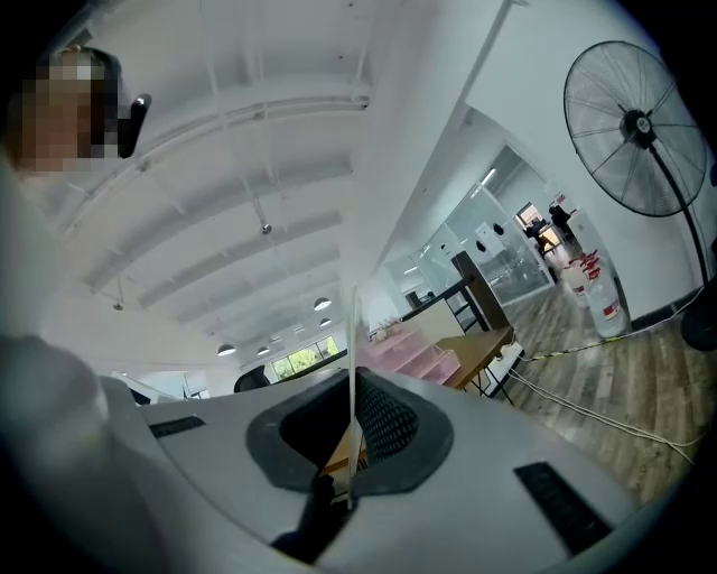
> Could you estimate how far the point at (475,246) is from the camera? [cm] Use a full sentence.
Relative to the camera, the point at (475,246) sits at a depth of 321 cm.
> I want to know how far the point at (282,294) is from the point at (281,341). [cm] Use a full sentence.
The straight-line distance between the point at (282,294) and the point at (281,341) is 237 cm.
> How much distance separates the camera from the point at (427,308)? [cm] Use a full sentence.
The distance between the lens and the point at (427,308) is 131 cm.
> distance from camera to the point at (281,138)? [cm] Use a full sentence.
Looking through the camera, the point at (281,138) is about 172 cm away.
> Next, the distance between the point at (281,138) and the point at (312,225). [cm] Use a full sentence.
A straight line from the point at (281,138) to the point at (312,225) would be 203 cm long.
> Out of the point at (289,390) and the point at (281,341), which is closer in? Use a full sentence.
The point at (289,390) and the point at (281,341) differ in depth, and the closer of them is the point at (289,390).
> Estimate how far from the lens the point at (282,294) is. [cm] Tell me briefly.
The point at (282,294) sits 505 cm from the camera.
